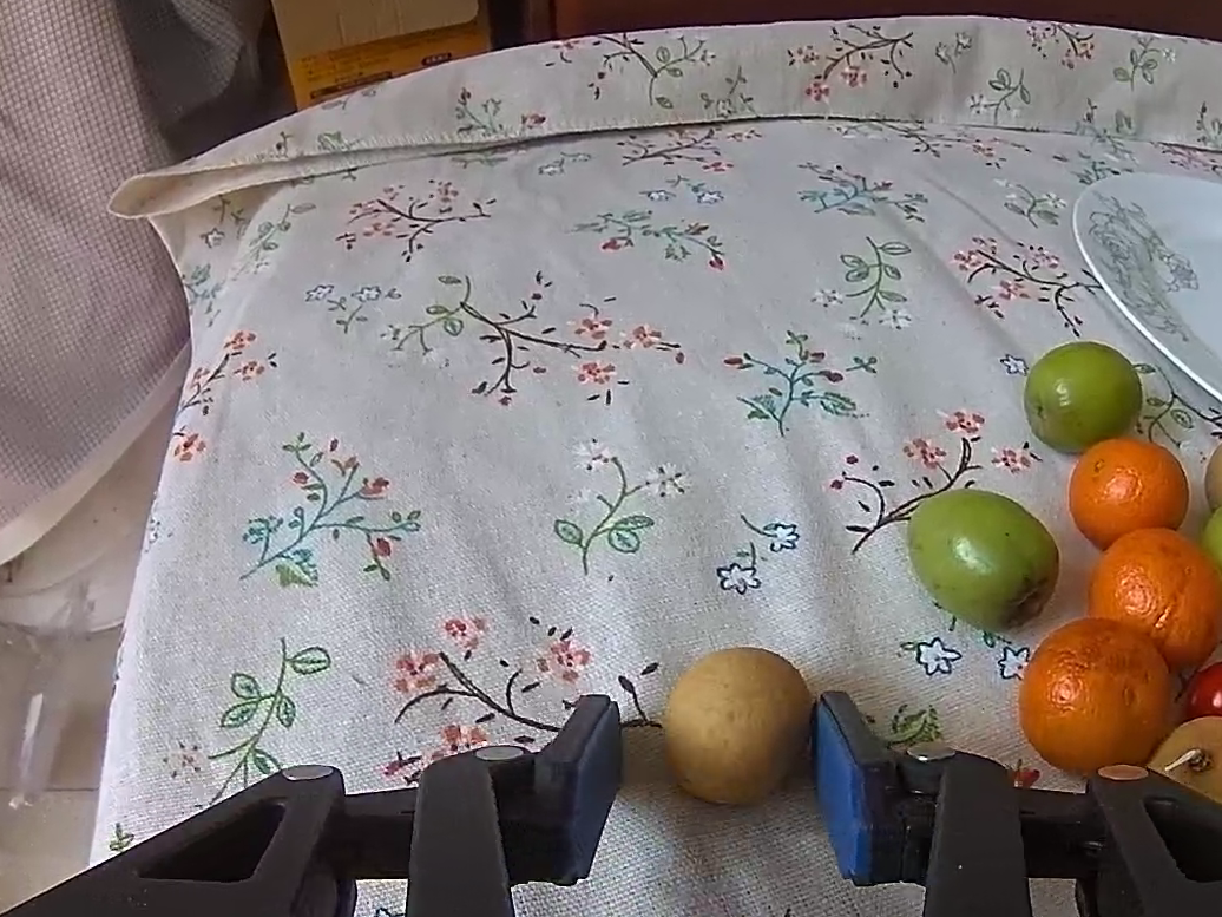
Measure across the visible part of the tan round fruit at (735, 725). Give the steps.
Physical span: about 2.9 cm
Endpoints: (722, 805), (749, 647)
Span in the image = sqrt((749 - 722)^2 + (805 - 647)^2) = 160 px
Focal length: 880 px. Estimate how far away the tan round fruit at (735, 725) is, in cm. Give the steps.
Depth = focal length * physical span / span in the image = 880 * 2.9 / 160 = 15.9 cm
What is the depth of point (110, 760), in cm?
15.6
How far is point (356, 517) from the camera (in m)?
0.20
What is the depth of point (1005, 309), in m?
0.27
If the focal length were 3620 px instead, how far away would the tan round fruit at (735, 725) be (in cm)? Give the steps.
Depth = focal length * physical span / span in the image = 3620 * 2.9 / 160 = 65.6 cm
